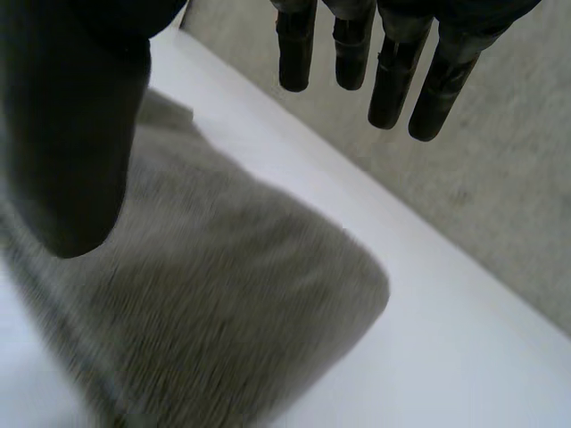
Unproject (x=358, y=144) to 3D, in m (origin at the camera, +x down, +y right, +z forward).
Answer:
(-0.131, 0.148, 0.686)

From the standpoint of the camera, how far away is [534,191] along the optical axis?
53.8 cm

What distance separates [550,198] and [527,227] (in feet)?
0.177

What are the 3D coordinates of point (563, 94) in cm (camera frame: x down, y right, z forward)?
(-16.9, 40.8, 50.5)

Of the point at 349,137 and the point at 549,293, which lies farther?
the point at 349,137

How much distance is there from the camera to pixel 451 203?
0.606m

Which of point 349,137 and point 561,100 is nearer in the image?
point 561,100

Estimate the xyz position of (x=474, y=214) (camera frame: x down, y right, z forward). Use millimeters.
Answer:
(6, 323, 588)

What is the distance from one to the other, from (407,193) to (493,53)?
0.258 m

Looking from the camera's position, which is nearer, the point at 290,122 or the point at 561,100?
the point at 561,100

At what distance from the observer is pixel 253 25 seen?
0.783 metres

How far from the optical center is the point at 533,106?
52.5 cm

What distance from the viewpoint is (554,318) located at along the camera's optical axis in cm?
54.3

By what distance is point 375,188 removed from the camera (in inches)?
25.03

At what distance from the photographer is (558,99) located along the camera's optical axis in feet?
1.669

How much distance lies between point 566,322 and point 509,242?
142 millimetres

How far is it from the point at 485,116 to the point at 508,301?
0.954 ft

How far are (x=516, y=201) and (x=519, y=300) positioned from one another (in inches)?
6.16

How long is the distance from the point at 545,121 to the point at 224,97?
20.00 inches

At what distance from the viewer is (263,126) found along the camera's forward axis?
0.593 meters

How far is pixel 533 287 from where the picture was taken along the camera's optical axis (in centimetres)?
55.4
